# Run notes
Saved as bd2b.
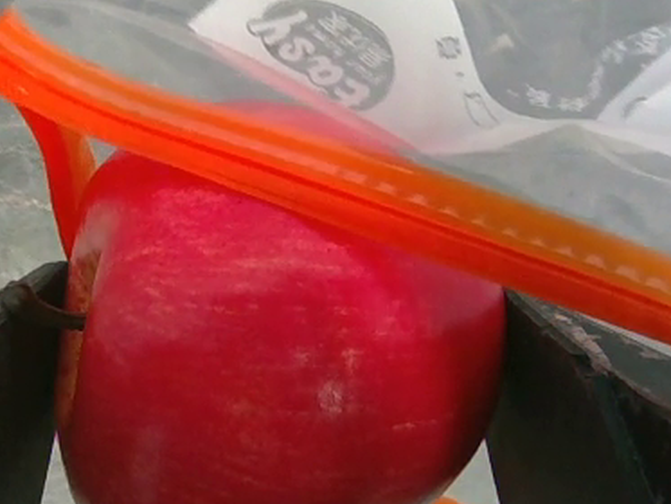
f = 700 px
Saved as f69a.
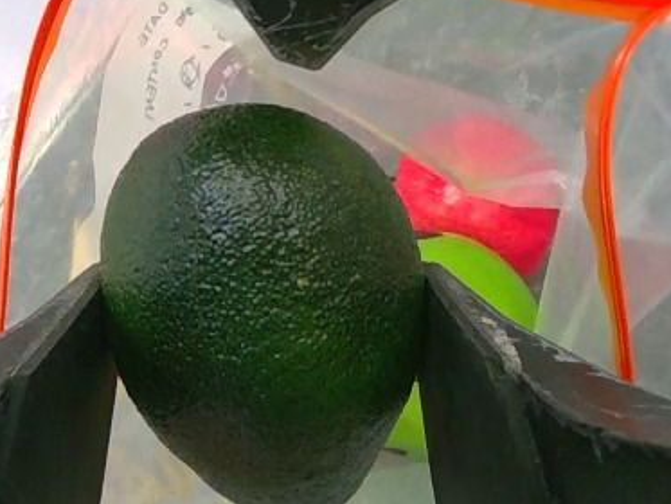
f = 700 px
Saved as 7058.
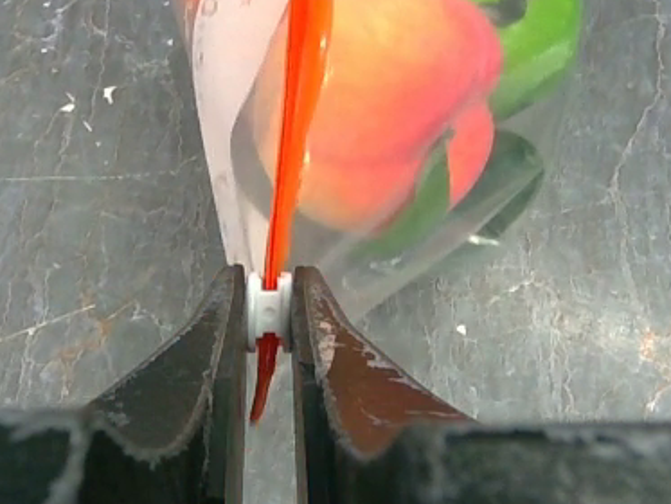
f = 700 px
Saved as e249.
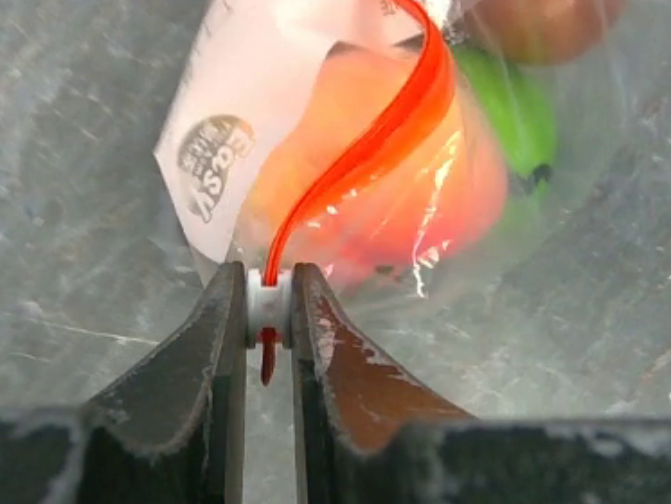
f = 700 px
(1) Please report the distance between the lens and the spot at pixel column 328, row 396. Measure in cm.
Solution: 8.3
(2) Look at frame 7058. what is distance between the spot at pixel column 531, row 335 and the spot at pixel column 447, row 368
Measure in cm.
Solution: 4.4
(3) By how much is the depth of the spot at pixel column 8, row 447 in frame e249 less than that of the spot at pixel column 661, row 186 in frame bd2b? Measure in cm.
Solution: 24.8
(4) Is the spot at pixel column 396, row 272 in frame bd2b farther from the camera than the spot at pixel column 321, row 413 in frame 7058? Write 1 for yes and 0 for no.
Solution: 1
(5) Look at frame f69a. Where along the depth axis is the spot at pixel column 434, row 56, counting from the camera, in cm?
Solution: 42.9
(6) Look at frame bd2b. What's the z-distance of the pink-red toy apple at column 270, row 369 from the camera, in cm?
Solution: 9.8
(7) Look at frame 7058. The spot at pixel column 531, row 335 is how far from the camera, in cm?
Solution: 35.5
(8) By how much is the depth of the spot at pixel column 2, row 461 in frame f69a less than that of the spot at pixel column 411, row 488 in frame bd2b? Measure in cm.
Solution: 2.6
